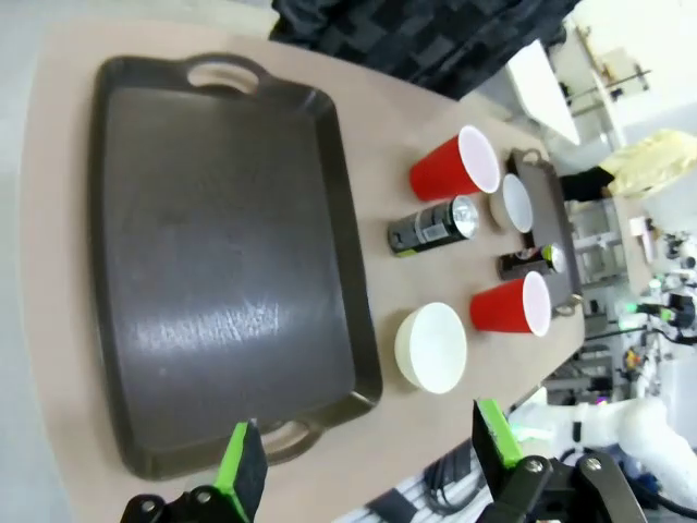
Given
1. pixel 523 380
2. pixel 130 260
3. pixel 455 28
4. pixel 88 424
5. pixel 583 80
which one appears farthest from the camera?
pixel 583 80

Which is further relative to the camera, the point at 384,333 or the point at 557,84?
the point at 557,84

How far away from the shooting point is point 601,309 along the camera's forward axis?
1.94m

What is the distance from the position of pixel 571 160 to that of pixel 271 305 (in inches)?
147.87

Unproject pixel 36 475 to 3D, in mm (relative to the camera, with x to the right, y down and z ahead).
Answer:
(-251, 167, 212)

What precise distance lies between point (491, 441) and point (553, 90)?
1653mm

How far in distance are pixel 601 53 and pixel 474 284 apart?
4287 millimetres

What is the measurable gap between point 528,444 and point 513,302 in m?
0.58

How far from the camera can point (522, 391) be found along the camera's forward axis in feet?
2.27

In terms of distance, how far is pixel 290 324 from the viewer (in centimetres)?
39.8

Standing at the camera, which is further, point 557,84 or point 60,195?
point 557,84

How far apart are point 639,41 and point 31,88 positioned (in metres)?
4.75

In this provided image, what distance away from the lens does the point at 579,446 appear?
0.80 metres

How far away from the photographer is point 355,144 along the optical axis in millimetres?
508

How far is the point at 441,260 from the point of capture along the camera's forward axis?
58.3cm

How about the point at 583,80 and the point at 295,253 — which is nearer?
the point at 295,253

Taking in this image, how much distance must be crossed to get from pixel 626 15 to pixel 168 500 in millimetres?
5051

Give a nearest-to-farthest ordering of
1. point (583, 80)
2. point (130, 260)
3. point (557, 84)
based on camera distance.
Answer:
point (130, 260), point (557, 84), point (583, 80)

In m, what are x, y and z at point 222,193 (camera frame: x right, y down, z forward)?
(-0.124, -0.073, 0.373)

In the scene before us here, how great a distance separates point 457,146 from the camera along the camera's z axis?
484mm

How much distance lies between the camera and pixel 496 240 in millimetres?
710

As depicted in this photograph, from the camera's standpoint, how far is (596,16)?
3158 millimetres

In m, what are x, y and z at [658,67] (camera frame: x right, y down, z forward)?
(3.120, -2.016, 2.697)
